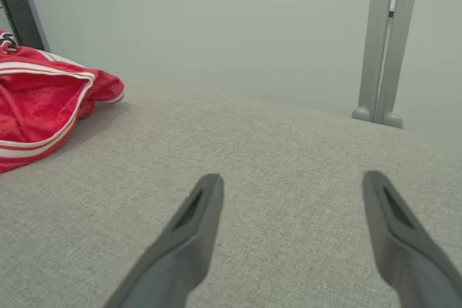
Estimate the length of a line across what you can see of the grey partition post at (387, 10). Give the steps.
Actual size ≈ 7.3 cm
Edges: (369, 8), (411, 14)
Apparent size = sqrt((411 - 369)^2 + (14 - 8)^2) = 42 px
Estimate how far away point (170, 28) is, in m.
0.854
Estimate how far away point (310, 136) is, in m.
0.371
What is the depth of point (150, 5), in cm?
84.6
